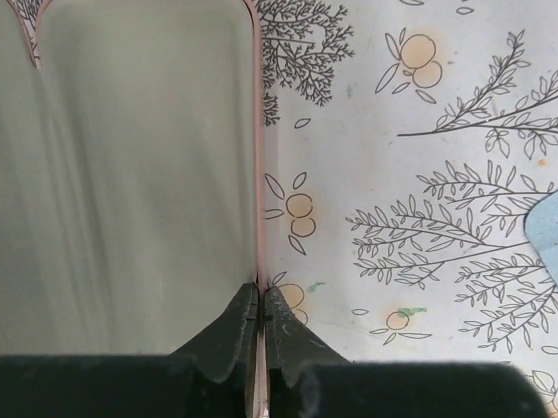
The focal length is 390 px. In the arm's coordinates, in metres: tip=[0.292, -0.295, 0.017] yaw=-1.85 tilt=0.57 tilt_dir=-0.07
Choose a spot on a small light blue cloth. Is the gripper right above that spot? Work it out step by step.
Small light blue cloth: pixel (554, 227)
Spot straight below the gripper: (261, 291)
Offset right in the image: about 0.099 m
Offset up in the image: about 0.031 m
Image right, in the arm's axes = (cos(yaw), sin(yaw)) = (cos(-1.85), sin(-1.85)) = (-0.276, -0.961)
Image up, in the arm's axes = (-sin(yaw), cos(yaw)) = (0.961, -0.276)
Move = offset right * image right + offset up * image up = 0.099 * (-0.276, -0.961) + 0.031 * (0.961, -0.276) = (0.002, -0.104) m
Goal = tip + move = (0.292, -0.295) + (0.002, -0.104) = (0.294, -0.399) m
Distance to move = sqrt(0.002^2 + (-0.104)^2) = 0.104 m
Lined up (within 0.02 m)? 0.104 >= 0.02, so no
